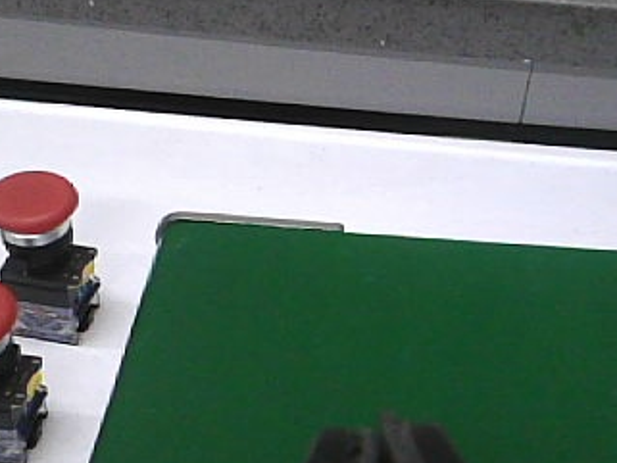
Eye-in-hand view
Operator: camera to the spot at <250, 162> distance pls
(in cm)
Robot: 55.6 cm
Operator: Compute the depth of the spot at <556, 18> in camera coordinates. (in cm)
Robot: 52.2 cm
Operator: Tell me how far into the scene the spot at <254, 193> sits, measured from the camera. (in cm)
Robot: 53.4 cm
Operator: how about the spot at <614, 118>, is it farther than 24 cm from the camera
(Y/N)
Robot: Y
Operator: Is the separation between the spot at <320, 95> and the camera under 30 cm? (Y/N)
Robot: N
